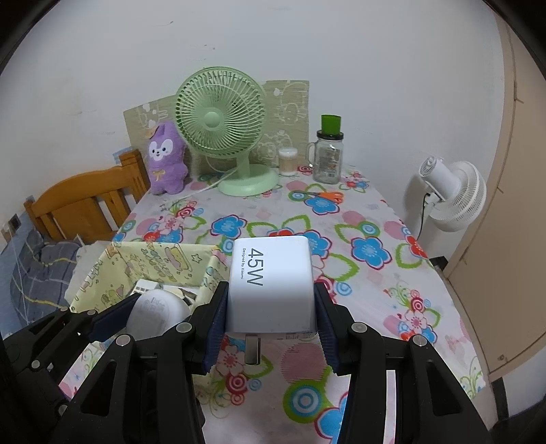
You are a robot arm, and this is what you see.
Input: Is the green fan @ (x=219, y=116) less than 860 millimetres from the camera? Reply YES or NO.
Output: YES
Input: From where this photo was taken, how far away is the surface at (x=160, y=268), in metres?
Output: 0.278 metres
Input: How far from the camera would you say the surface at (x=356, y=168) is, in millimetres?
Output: 637 millimetres
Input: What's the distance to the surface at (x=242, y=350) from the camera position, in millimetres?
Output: 239 millimetres
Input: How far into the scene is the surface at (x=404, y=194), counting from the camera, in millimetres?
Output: 752 millimetres
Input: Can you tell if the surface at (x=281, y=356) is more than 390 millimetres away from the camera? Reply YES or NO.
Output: NO
